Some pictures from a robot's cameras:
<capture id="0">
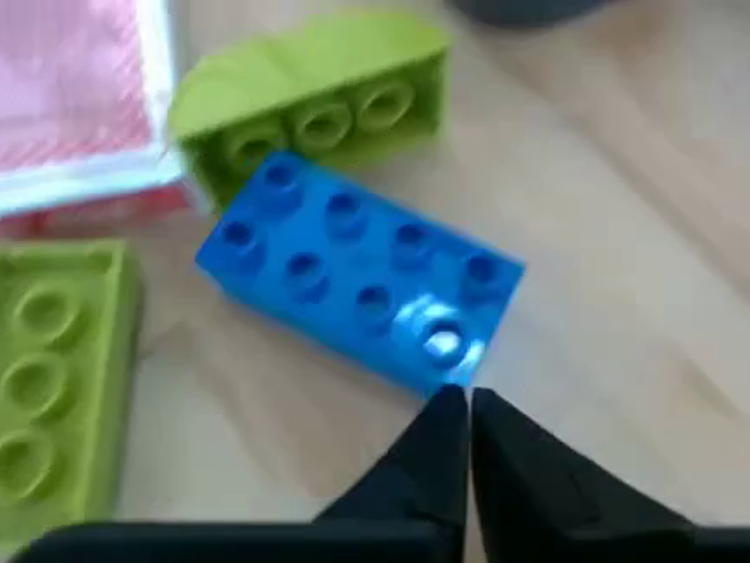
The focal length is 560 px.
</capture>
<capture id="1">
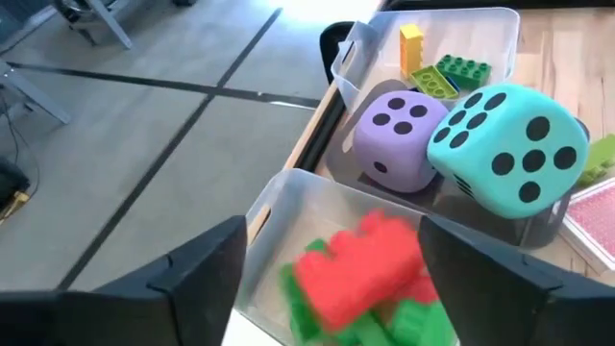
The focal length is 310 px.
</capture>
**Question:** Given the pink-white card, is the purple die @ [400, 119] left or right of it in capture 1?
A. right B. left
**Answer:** B. left

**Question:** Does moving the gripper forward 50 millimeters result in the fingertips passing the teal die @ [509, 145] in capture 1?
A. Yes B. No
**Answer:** B. No

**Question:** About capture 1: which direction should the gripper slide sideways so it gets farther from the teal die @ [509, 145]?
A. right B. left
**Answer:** B. left

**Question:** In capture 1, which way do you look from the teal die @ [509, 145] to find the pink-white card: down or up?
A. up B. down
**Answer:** B. down

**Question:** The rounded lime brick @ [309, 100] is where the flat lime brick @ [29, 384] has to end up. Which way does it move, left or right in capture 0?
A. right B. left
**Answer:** A. right

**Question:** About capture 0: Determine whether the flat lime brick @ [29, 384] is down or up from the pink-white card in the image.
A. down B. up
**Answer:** A. down

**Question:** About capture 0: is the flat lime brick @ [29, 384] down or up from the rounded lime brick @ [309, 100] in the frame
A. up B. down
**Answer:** B. down

